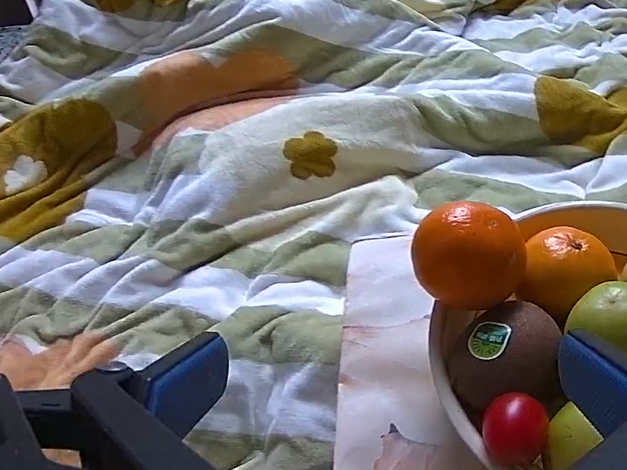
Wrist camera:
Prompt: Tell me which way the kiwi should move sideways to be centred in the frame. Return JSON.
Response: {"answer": "left"}

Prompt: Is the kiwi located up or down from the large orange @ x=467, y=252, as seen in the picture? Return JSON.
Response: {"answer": "down"}

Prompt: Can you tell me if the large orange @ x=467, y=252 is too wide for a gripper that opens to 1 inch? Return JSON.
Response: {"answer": true}

